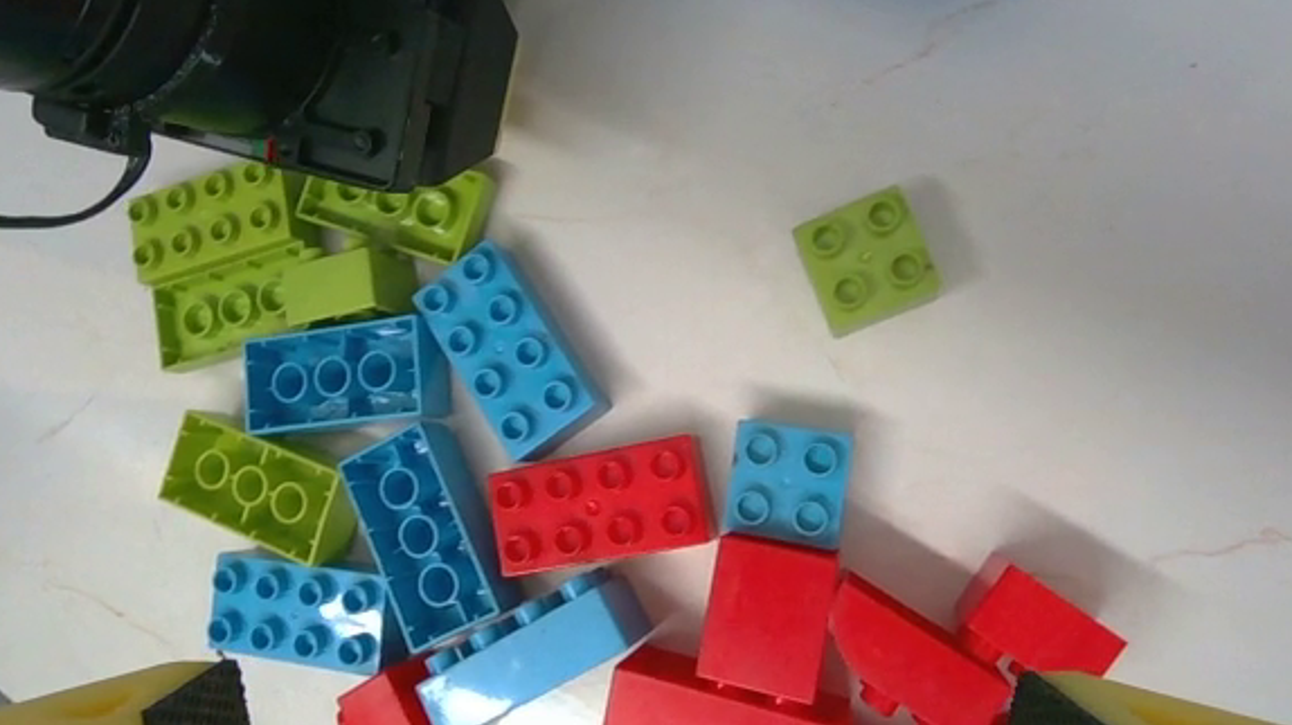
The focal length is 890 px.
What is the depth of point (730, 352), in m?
0.271
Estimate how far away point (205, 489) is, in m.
0.298
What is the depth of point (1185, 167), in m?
0.242
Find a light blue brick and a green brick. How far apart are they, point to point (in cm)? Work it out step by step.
Light blue brick: at (791, 469), depth ~ 24.5 cm
Green brick: at (266, 491), depth ~ 28.6 cm
Difference in the image plane ~ 16.2 cm
Depth difference = 28.6 - 24.5 = 4.1 cm
Distance = sqrt(difference in the image plane**2 + depth difference**2) = sqrt(16.2**2 + 4.1**2) = 16.7 cm
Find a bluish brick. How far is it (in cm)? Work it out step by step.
Position in the image: (491, 323)
Edge pixels: (453, 268), (564, 437)
Size in the image = sqrt((564 - 453)**2 + (437 - 268)**2) = 202 px
Actual size ~ 6.3 cm
Distance = focal length * actual size / size in the image = 890 * 6.3 / 202 = 27.8 cm
